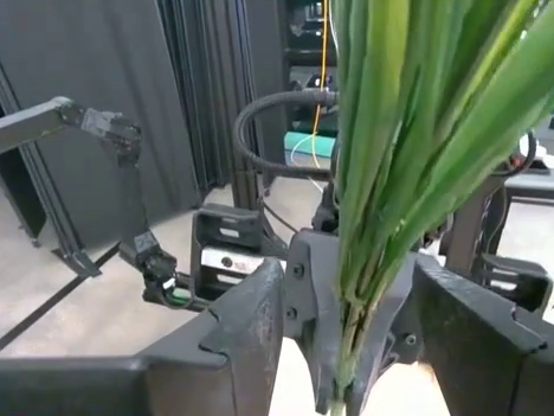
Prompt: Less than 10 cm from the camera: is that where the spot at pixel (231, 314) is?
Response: Yes

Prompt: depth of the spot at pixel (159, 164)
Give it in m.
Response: Roughly 2.644 m

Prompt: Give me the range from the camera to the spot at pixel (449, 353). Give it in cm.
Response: Roughly 8.0 cm

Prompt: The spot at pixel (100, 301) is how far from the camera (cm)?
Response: Roughly 223.8 cm

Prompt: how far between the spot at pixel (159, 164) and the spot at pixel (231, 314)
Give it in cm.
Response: Roughly 269.9 cm

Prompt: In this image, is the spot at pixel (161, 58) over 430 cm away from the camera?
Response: No

